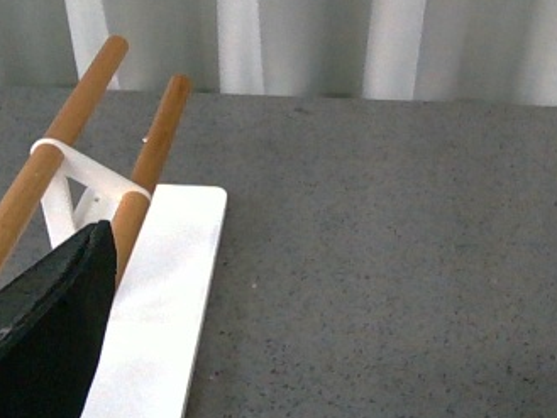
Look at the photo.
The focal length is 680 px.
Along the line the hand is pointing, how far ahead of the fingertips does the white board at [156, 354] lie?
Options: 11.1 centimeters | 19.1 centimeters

19.1 centimeters

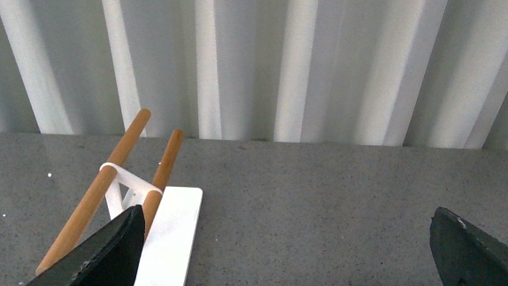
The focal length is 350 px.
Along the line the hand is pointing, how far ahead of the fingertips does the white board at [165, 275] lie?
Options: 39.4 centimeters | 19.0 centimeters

19.0 centimeters

